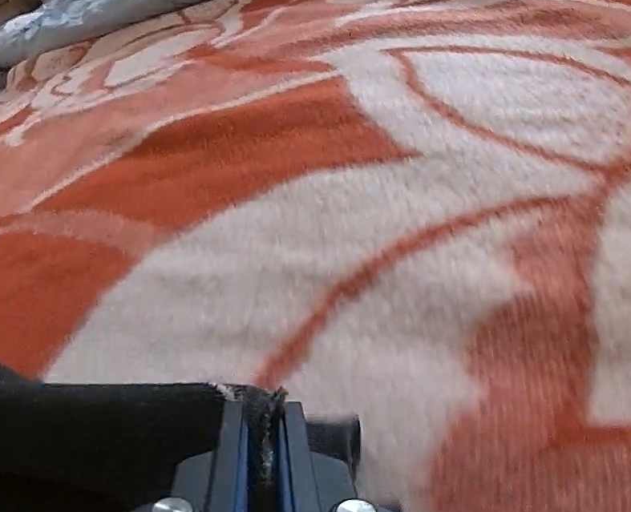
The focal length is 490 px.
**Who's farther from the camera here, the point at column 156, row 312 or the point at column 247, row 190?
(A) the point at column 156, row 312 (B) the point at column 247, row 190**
B

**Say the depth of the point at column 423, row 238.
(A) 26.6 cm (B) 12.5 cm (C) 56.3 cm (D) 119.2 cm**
A

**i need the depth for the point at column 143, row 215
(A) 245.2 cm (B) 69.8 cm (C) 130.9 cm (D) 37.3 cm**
D

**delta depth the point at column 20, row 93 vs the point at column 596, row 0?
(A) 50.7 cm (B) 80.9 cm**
A

